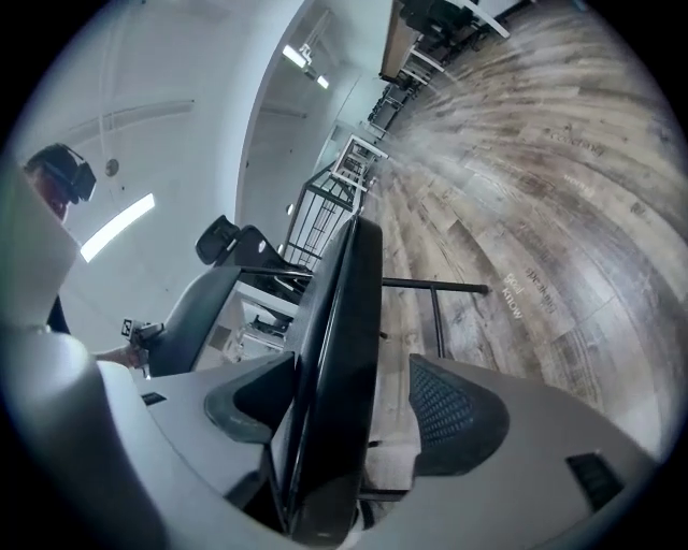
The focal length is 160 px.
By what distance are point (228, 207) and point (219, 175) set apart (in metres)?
0.663

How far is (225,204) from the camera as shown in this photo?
2617 millimetres

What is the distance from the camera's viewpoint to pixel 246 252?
3.254 feet

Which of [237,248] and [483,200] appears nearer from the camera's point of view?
[483,200]

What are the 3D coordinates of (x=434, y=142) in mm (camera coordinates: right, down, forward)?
(692, -1060, 988)

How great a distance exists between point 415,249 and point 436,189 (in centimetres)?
37.4

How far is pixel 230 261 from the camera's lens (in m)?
0.889

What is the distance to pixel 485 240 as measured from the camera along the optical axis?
405mm

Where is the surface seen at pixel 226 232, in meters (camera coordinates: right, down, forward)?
(-0.765, -0.264, 0.858)

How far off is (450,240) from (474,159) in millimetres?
432

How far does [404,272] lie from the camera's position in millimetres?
773

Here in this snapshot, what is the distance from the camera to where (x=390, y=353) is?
622mm

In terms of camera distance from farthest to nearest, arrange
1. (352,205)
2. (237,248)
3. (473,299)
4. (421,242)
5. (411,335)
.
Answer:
(352,205), (237,248), (421,242), (411,335), (473,299)

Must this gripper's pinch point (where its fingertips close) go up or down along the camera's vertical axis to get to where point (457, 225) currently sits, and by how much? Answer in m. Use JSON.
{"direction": "up", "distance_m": 0.244}

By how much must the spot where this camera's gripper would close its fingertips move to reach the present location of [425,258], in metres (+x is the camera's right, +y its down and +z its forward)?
(0.341, -0.123, 0.556)

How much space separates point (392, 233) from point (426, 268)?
51.9 centimetres

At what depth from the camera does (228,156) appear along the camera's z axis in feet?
6.414

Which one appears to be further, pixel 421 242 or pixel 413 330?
pixel 421 242

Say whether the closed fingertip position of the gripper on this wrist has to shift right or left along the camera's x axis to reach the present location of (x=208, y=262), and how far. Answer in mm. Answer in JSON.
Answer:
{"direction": "left", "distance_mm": 856}

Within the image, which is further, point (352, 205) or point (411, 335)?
point (352, 205)

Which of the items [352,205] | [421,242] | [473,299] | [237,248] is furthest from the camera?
[352,205]

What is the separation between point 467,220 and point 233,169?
3286 mm

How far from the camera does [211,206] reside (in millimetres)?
2656

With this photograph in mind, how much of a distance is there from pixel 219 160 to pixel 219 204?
3.005 ft

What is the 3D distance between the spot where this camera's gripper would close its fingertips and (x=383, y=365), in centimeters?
64.3

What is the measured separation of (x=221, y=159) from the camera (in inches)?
78.10

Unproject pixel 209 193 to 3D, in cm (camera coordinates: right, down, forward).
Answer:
(-278.3, -161.6, 244.3)
